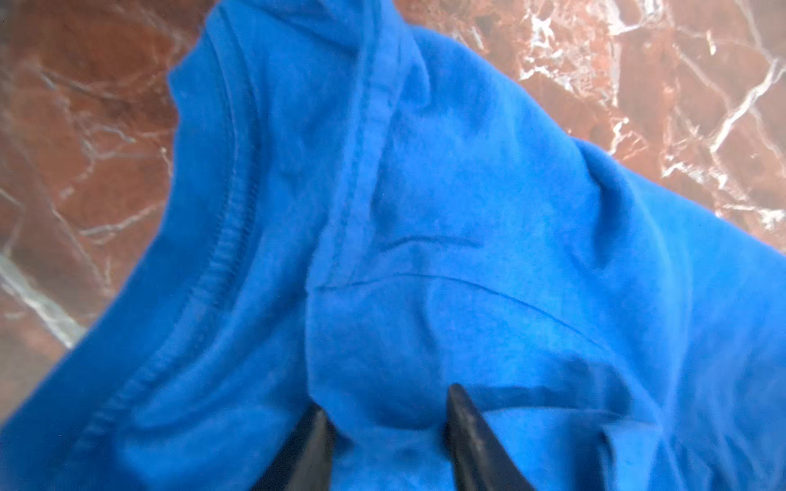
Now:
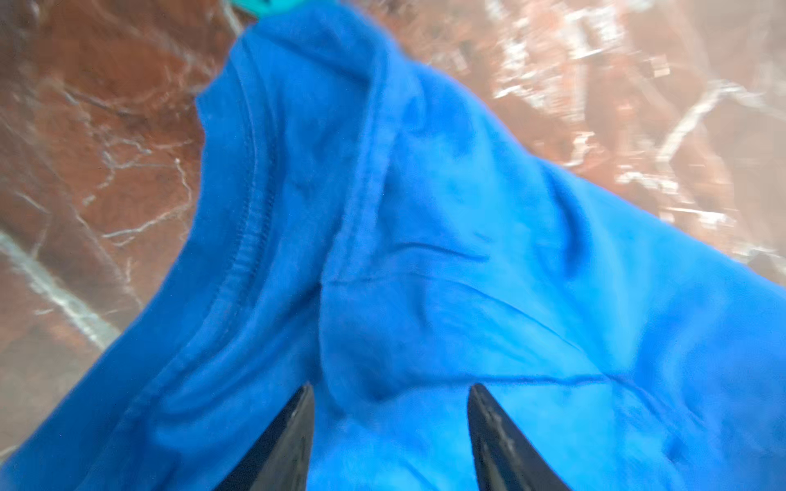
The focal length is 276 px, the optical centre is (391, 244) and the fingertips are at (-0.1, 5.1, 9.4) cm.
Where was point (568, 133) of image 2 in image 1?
[600, 120]
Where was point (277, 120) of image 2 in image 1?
[260, 98]
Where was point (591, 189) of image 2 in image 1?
[632, 173]
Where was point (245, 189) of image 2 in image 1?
[225, 177]
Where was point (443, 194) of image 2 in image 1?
[450, 179]
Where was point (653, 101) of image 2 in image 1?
[698, 83]
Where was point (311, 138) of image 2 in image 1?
[300, 120]
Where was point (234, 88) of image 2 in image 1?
[210, 61]
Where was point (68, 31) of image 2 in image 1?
[48, 9]
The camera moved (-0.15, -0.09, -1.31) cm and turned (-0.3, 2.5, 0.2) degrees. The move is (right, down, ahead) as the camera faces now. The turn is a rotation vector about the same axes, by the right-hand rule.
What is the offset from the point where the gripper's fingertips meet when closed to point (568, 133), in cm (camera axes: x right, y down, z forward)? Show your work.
In image 1: (600, 120)
Lens distortion: small
Corrected for the turn = (600, 120) rotated by (0.3, -2.5, -0.2) degrees = (582, 121)
Parallax in x = 582 − 568 = 14 px
Pixels from centre = 582 − 391 = 191 px
Depth = (focal length × move right − pixels from centre × move ahead) / parallax = (276 × (-0.15) − 191 × (-1.31)) / 14 = (-41.4 − (-250.21)) / 14 = 208.81 / 14 = 14.9 cm
Right of the camera ≈ 9.6 cm
Down from the camera ≈ -5.6 cm
Offset = (right, down, depth) − fingertips = (9.6, -5.6, 14.9) − (-0.1, 5.1, 9.4) = (9.7, -10.7, 5.5) cm
Is that point where the fingertips would close? no
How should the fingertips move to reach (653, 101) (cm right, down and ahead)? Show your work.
In image 1: (698, 83)
Lens distortion: small
Corrected for the turn = (698, 83) rotated by (0.3, -2.5, -0.2) degrees = (673, 87)
Parallax in x = 673 − 653 = 20 px
Pixels from centre = 673 − 391 = 282 px
Depth = (focal length × move right − pixels from centre × move ahead) / parallax = (276 × (-0.15) − 282 × (-1.31)) / 20 = (-41.4 − (-369.42)) / 20 = 328.02 / 20 = 16.4 cm
Right of the camera ≈ 15.6 cm
Down from the camera ≈ -8.0 cm
Offset = (right, down, depth) − fingertips = (15.6, -8.0, 16.4) − (-0.1, 5.1, 9.4) = (15.7, -13.1, 7.0) cm
Is that point where the fingertips would close? no
